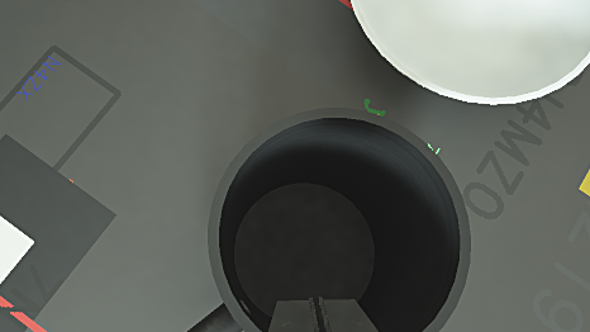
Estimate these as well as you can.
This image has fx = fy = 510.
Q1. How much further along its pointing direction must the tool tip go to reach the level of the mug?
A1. Roughly 12.0 centimetres

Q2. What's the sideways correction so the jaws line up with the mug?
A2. 1.8 centimetres right

